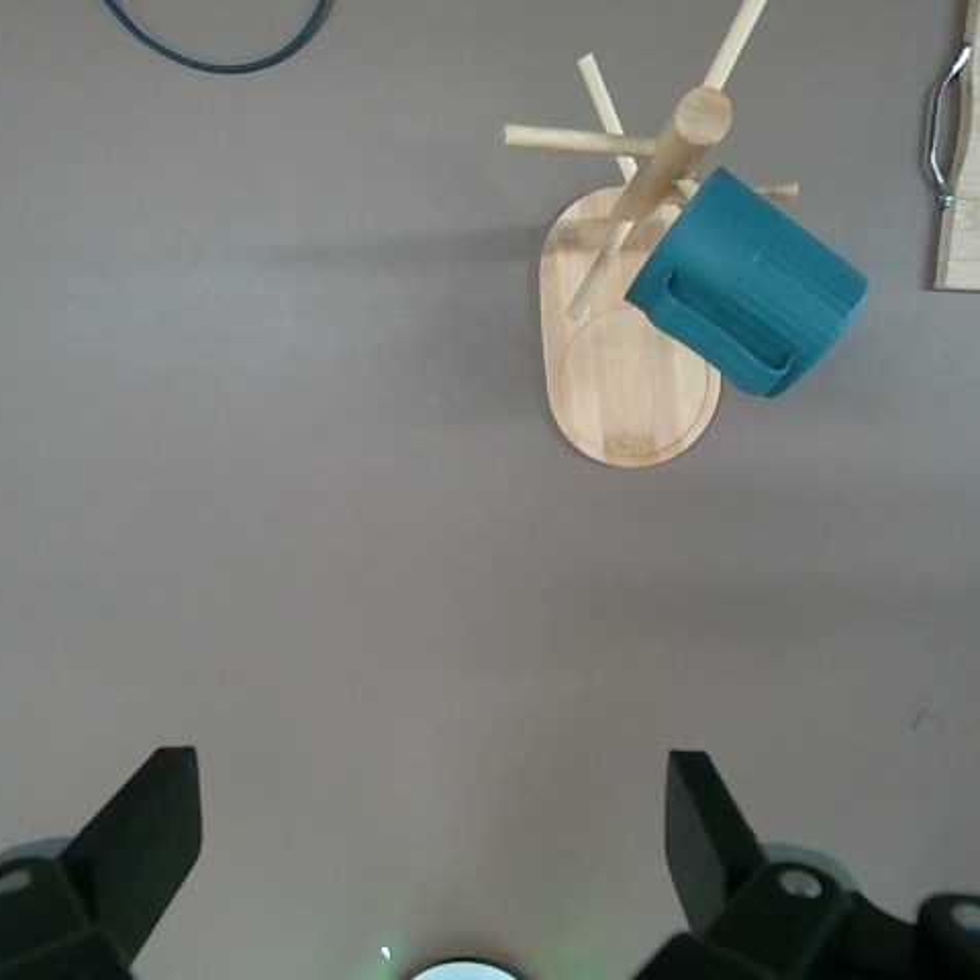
Is the cup near 750,290 lost if only the left half of the frame is kept?

Yes

Suppose a half-photo thumbnail must exclude the cup near 750,290. Which half, right or left, should it show?

Left

